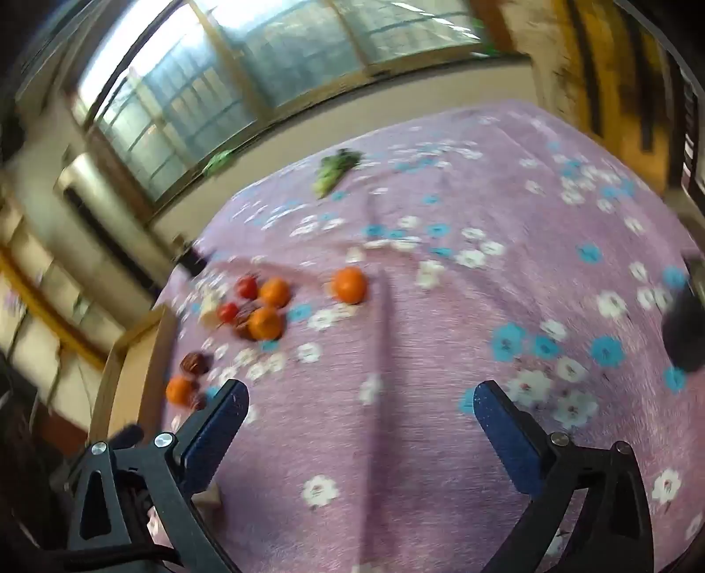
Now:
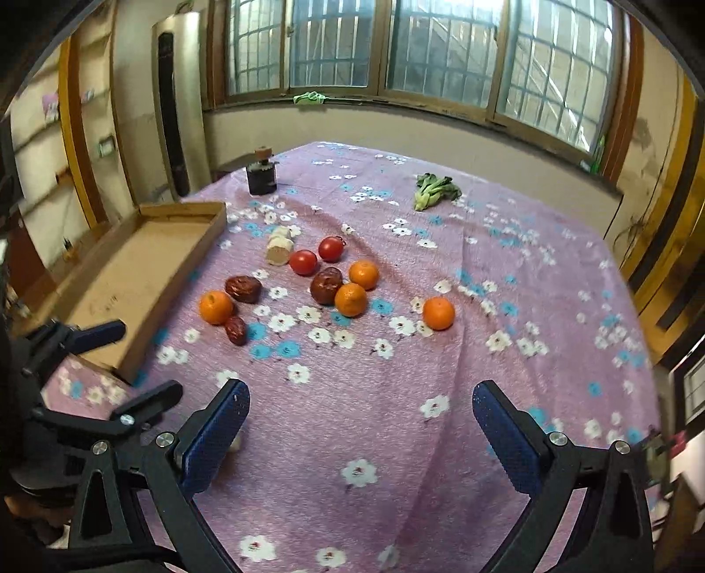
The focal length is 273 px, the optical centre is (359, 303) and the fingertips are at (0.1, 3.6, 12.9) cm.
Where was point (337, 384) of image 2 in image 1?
[277, 409]
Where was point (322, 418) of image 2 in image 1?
[274, 448]
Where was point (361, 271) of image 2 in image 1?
[268, 292]
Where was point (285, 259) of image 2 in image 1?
[218, 319]
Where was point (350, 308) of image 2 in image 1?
[267, 332]
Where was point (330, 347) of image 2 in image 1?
[265, 378]
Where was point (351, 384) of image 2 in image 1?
[288, 403]
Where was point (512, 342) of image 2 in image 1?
[446, 264]
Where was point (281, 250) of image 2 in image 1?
[209, 314]
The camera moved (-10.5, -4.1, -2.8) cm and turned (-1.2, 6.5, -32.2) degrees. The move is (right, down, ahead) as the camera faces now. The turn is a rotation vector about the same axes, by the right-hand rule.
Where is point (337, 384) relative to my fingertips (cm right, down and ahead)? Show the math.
In image 1: (277, 409)
Lens distortion: too large to triangulate
Depth by eye ≈ 22.3 cm
Right of the camera ≈ -1.8 cm
Down from the camera ≈ 6.8 cm
From the fingertips = (right, down, depth) − fingertips = (-1.8, 6.8, 22.3) − (0.1, 3.6, 12.9) = (-1.9, 3.2, 9.4) cm
If I closed now, would that point be between the fingertips? no
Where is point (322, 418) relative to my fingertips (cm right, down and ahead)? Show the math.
In image 1: (274, 448)
Lens distortion: too large to triangulate
Depth by eye ≈ 20.0 cm
Right of the camera ≈ -2.9 cm
Down from the camera ≈ 9.1 cm
From the fingertips = (right, down, depth) − fingertips = (-2.9, 9.1, 20.0) − (0.1, 3.6, 12.9) = (-3.0, 5.5, 7.1) cm
If I closed now, would that point be between the fingertips? no
